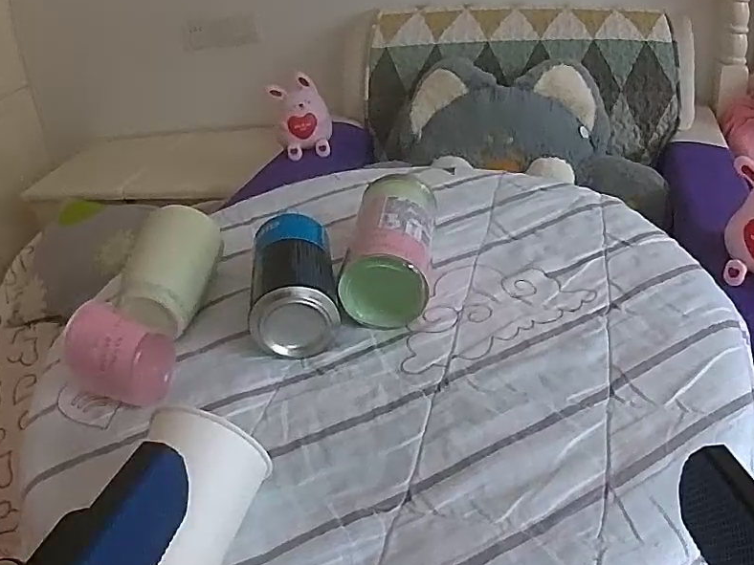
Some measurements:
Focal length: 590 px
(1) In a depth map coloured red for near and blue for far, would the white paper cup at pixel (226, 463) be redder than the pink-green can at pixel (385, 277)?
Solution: yes
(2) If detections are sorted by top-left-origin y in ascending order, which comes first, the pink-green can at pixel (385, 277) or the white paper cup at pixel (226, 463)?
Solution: the pink-green can
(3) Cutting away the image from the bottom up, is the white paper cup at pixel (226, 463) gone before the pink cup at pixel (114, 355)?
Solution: yes
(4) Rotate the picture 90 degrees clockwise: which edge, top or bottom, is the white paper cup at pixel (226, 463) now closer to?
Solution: top
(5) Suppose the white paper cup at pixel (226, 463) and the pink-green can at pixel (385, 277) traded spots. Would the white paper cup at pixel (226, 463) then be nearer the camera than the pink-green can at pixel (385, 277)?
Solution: no
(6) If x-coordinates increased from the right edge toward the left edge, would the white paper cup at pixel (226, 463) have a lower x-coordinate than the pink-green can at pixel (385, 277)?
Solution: no
